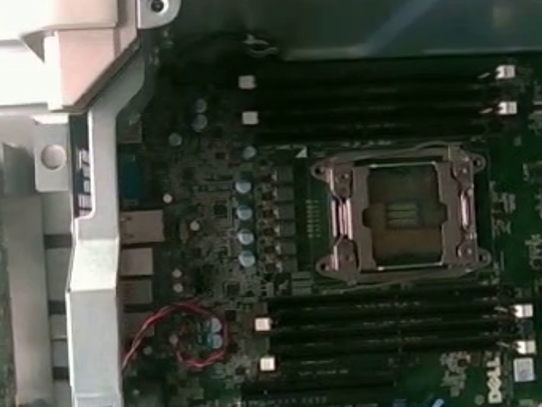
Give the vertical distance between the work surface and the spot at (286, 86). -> 2.3 centimeters.
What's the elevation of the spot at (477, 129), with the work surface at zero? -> 2.0 centimeters.
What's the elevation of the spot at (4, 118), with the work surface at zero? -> 0.0 centimeters.
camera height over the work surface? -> 37.8 centimeters.
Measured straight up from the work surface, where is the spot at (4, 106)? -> 0.0 centimeters.
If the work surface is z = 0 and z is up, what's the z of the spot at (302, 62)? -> 2.3 centimeters.
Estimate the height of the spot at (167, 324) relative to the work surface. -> 1.9 centimeters.
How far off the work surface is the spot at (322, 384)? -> 1.8 centimeters.
